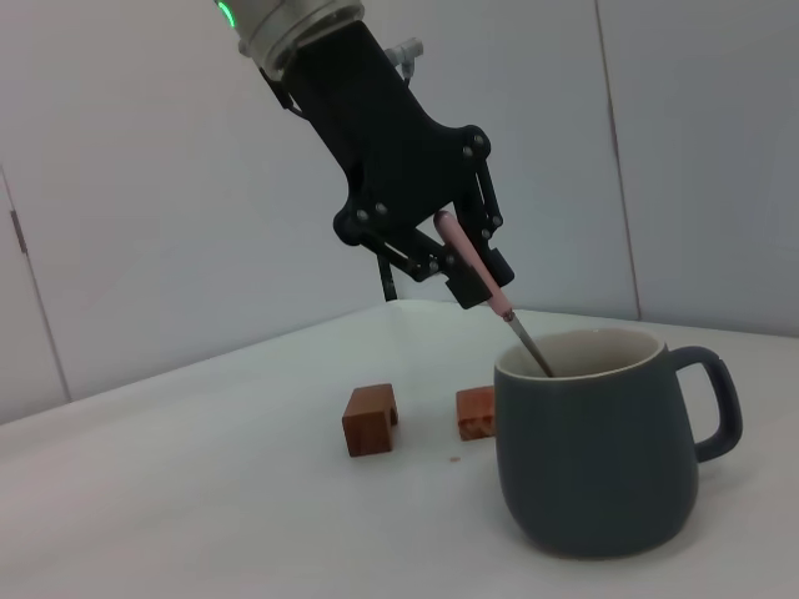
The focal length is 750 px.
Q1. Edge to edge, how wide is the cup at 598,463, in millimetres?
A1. 127mm

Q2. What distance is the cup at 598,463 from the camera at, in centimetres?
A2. 33cm

